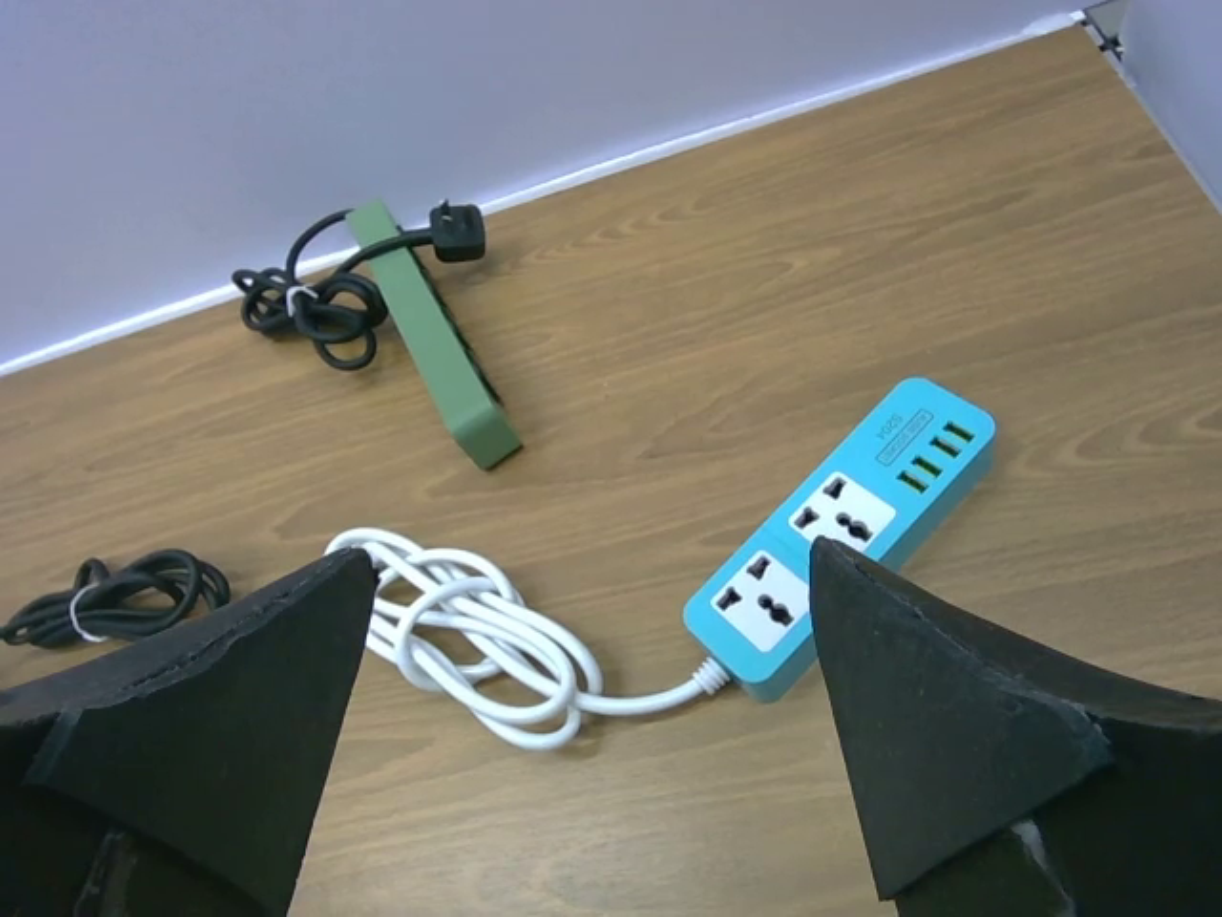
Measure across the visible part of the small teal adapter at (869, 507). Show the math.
Actual size ≈ 15.7 cm
Endpoints: (720, 664), (968, 404)
Size in the image = √((968 - 720)² + (664 - 404)²) = 359 px
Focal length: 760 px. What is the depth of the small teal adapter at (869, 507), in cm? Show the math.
Distance from the camera = focal length · actual size / size in the image = 760 · 15.7 / 359 = 33.2 cm
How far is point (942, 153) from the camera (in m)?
0.45
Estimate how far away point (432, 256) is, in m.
0.56
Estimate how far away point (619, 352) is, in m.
0.45
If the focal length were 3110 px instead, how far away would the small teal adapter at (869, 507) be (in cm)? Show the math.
Distance from the camera = focal length · actual size / size in the image = 3110 · 15.7 / 359 = 136.0 cm
